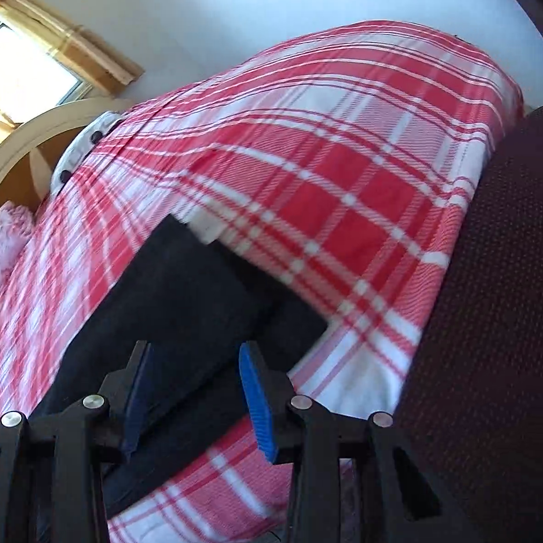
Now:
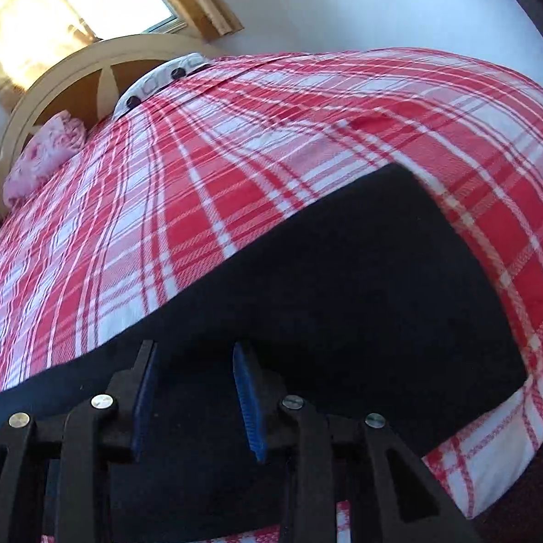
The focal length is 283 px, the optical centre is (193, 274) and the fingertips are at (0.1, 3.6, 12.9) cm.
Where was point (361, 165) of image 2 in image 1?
[189, 207]
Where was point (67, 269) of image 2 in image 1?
[41, 346]
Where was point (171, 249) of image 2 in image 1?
[90, 311]
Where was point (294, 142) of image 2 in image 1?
[157, 200]
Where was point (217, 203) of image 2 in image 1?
[112, 269]
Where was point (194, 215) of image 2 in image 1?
[101, 282]
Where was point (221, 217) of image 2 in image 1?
[113, 280]
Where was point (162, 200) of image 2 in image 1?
[88, 273]
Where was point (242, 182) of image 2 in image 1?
[125, 248]
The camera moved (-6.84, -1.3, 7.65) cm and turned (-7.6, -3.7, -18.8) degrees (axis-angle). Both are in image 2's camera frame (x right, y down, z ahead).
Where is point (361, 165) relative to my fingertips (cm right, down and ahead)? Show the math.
Same point in image 1: (189, 207)
Lens distortion: too large to triangulate
Depth by eye ≈ 14.0 cm
Right of the camera ≈ 10.1 cm
Down from the camera ≈ -6.6 cm
From the fingertips = (right, down, depth) − fingertips = (10.1, -6.6, 14.0) − (0.1, 3.6, 12.9) = (10.0, -10.2, 1.1) cm
If I closed now, would that point be between the fingertips? no
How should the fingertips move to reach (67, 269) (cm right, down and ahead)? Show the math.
Same point in image 1: (41, 346)
Lens distortion: too large to triangulate
Depth by eye ≈ 31.5 cm
Right of the camera ≈ -15.1 cm
Down from the camera ≈ -0.6 cm
From the fingertips = (right, down, depth) − fingertips = (-15.1, -0.6, 31.5) − (0.1, 3.6, 12.9) = (-15.2, -4.2, 18.6) cm
If I closed now, would that point be between the fingertips? no
